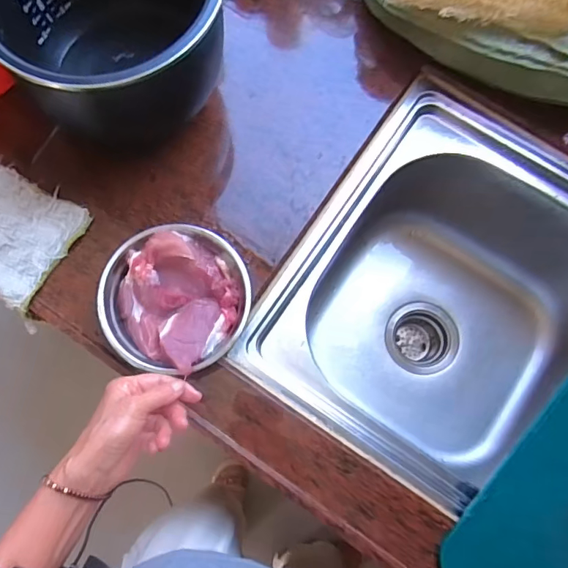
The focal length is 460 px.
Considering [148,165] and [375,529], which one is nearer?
[375,529]

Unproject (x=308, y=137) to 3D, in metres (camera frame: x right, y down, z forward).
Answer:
(0.026, -0.170, 0.556)

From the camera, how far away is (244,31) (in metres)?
0.57

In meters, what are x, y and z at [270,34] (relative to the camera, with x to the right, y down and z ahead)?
(-0.020, -0.303, 0.580)

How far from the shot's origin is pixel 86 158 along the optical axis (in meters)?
0.53

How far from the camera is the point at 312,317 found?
70.0 centimetres

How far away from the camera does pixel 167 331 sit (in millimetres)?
431

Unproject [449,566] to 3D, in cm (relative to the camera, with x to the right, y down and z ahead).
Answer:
(15.5, 26.9, 44.0)

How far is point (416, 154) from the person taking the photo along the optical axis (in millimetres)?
597

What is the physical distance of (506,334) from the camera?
73.2 cm

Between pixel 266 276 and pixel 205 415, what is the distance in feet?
0.54

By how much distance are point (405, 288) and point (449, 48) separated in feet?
1.09

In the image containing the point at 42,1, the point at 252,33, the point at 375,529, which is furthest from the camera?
the point at 252,33

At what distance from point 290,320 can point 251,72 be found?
29.9 cm

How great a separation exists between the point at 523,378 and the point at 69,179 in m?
0.68

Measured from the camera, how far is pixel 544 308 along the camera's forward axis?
724 mm

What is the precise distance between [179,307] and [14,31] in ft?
1.10

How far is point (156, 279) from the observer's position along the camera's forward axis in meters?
0.45

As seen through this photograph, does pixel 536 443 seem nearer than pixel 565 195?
Yes

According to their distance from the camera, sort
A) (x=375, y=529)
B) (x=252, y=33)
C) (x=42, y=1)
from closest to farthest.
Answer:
(x=375, y=529)
(x=42, y=1)
(x=252, y=33)

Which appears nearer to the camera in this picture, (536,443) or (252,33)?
(536,443)

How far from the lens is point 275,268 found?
0.51 m

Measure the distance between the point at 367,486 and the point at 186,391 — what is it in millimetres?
207
